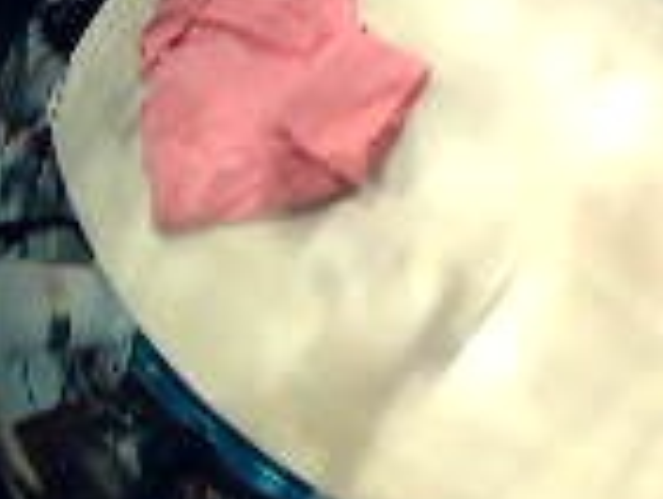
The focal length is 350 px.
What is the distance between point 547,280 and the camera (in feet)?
1.035

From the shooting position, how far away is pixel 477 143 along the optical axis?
0.346m

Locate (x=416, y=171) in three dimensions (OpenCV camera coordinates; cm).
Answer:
(8.1, -7.9, 36.7)

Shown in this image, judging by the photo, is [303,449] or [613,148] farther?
[303,449]

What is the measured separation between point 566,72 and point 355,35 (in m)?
0.243

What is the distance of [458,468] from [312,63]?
444 mm

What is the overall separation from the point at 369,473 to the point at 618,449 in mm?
283

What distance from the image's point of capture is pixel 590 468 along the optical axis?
0.961 feet

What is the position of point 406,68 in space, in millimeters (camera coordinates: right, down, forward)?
(60, -186, 358)

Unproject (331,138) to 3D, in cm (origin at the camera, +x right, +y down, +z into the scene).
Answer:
(-0.5, -9.2, 32.7)

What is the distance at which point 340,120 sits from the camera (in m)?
0.340

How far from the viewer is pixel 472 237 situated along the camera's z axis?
0.345 metres

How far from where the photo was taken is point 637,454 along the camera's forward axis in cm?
27.1

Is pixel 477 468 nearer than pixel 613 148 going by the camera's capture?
No

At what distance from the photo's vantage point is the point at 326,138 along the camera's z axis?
0.327m

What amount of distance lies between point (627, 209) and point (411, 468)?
0.376 metres

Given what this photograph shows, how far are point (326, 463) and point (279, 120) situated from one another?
33.8 centimetres

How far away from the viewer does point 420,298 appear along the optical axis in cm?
36.0

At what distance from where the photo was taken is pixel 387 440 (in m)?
0.370

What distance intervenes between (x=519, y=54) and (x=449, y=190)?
0.181m
